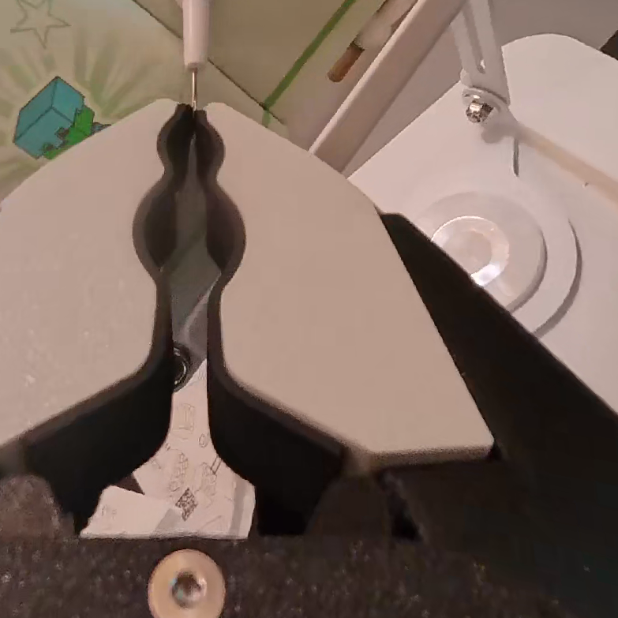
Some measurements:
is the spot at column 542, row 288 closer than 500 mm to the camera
yep
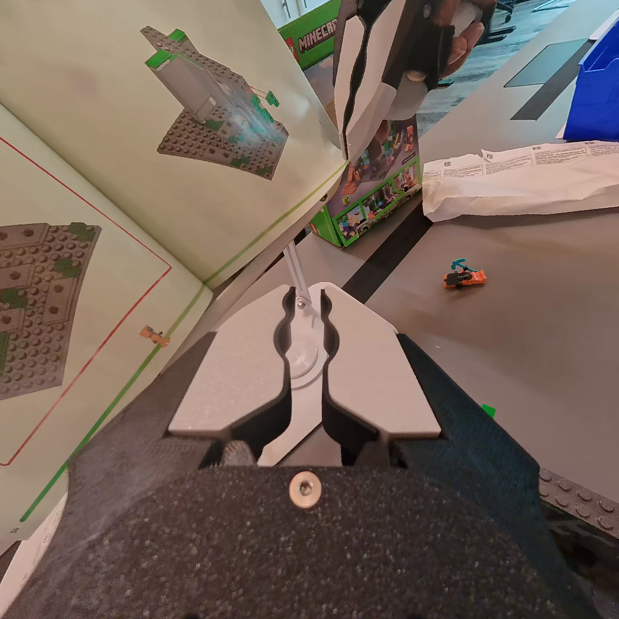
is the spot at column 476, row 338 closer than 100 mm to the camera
nope
